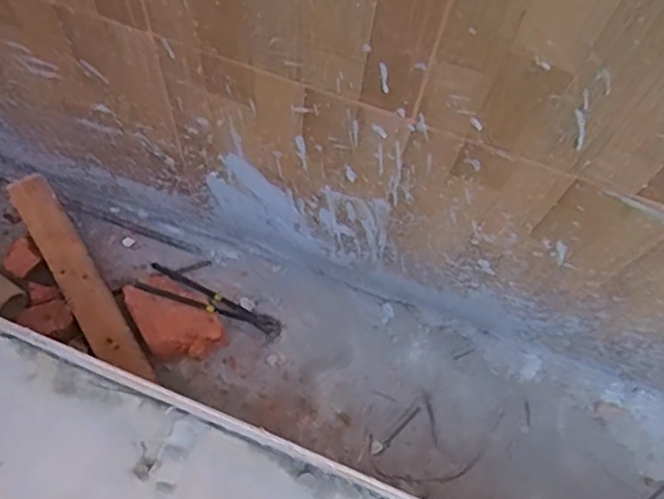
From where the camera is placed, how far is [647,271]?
24.84 inches

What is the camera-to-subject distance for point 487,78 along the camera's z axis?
1.582 feet

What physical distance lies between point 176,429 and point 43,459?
0.165m

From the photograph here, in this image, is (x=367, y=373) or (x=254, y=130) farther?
(x=367, y=373)

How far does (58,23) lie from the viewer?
2.012 feet

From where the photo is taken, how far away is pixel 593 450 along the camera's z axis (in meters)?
0.912

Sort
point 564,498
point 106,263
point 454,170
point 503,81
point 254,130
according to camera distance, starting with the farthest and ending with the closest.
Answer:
point 106,263 → point 564,498 → point 254,130 → point 454,170 → point 503,81

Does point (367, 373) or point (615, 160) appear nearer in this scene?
point (615, 160)

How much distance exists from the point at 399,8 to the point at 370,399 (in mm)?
620

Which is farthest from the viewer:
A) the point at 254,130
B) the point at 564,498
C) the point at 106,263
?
the point at 106,263

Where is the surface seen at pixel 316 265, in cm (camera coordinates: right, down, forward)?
(-2.4, 2.4, 95.9)

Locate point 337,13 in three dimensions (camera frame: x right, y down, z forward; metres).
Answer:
(0.004, -0.177, 0.478)

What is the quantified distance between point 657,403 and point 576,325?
26.6 centimetres

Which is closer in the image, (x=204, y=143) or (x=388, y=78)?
(x=388, y=78)

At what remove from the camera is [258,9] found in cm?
50.2

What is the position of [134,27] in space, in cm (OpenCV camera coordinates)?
(-17.8, -20.1, 57.4)

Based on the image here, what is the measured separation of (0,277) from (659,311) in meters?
0.857

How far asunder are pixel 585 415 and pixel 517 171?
521mm

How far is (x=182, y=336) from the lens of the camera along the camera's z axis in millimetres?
899

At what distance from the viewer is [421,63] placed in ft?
1.621

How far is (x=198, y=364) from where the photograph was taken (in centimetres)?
93.3

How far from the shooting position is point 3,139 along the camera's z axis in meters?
0.908

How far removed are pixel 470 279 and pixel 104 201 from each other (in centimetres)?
58.5
